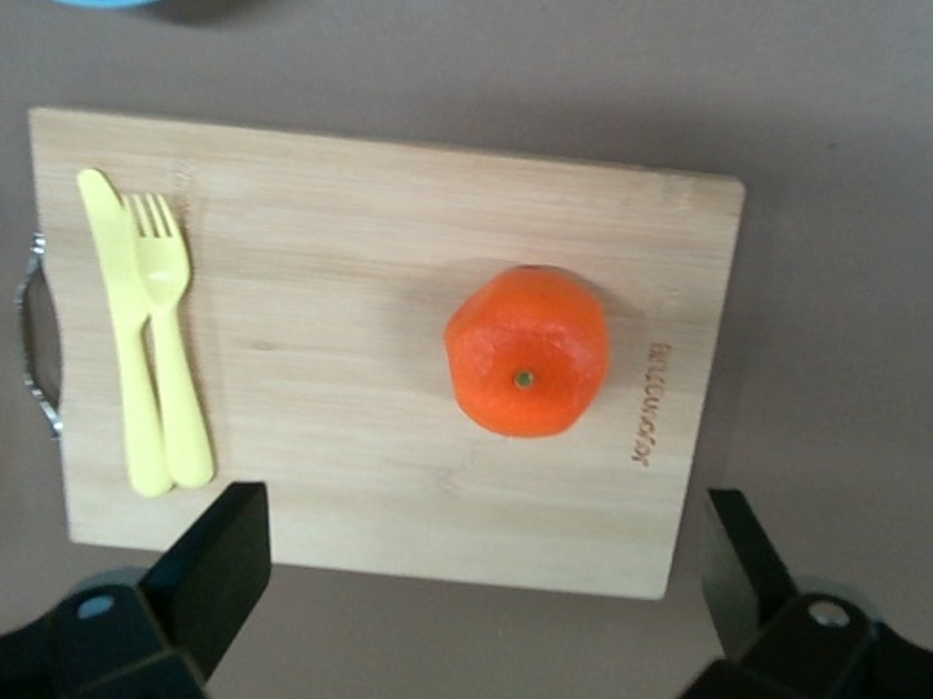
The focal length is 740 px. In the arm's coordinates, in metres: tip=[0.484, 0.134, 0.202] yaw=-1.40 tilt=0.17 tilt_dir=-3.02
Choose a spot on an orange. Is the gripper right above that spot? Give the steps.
Orange: at (524, 351)
Going straight down, the gripper lands at: (510, 307)
Error right in the image ≈ 0.005 m
Error up in the image ≈ -0.017 m
Image right, in the arm's axes = (cos(yaw), sin(yaw)) = (cos(-1.40), sin(-1.40)) = (0.170, -0.985)
Image up, in the arm's axes = (-sin(yaw), cos(yaw)) = (0.985, 0.170)
Move = error right * image right + error up * image up = 0.005 * (0.170, -0.985) + (-0.017) * (0.985, 0.170) = (-0.016, -0.008) m
Target = tip + move = (0.484, 0.134) + (-0.016, -0.008) = (0.468, 0.126) m
Length of the move = sqrt((-0.016)^2 + (-0.008)^2) = 0.018 m
Lined up (within 0.02 m)? 0.018 < 0.02, so yes
